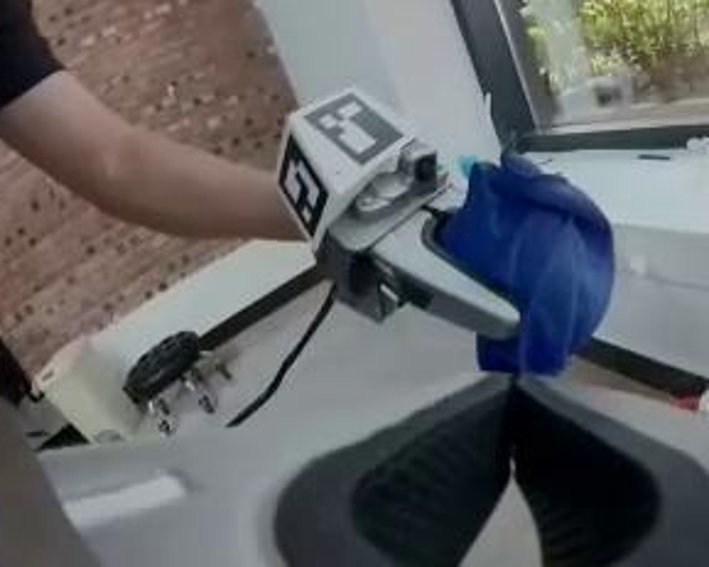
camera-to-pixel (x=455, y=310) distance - 22.2 cm
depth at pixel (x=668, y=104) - 53.2 cm
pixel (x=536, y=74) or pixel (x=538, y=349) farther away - pixel (x=536, y=74)
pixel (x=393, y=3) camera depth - 75.1 cm
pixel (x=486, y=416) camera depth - 10.0 cm
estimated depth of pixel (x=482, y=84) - 86.5 cm
